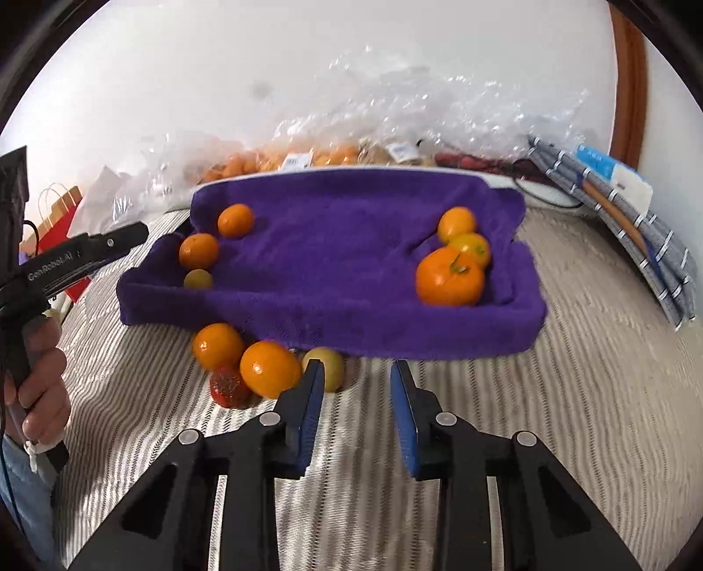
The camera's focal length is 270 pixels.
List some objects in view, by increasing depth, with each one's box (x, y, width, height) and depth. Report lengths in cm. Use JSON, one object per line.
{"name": "red fruit", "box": [210, 367, 42, 41], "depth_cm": 13.4}
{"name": "orange fruit", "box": [240, 341, 62, 58], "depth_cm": 13.5}
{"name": "yellow-green round fruit", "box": [302, 347, 42, 45], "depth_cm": 14.3}
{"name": "orange fruit", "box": [416, 247, 69, 59], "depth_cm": 14.9}
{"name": "orange fruit", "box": [191, 323, 53, 49], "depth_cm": 15.0}
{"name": "orange fruit", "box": [448, 233, 44, 37], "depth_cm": 17.8}
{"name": "yellow-green round fruit", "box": [183, 269, 30, 21], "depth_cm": 19.6}
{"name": "orange fruit", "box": [437, 206, 40, 38], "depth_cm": 20.9}
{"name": "orange fruit", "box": [179, 233, 40, 38], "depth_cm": 21.9}
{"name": "purple towel-lined tray", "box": [117, 167, 429, 192], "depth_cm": 22.8}
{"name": "orange fruit", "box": [217, 204, 38, 35], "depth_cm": 25.3}
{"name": "clear plastic bag", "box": [69, 48, 518, 187], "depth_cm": 35.6}
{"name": "orange fruit", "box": [202, 168, 20, 15], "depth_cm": 35.8}
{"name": "orange fruit", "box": [222, 155, 22, 23], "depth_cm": 39.3}
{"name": "orange fruit", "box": [242, 153, 16, 22], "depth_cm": 40.6}

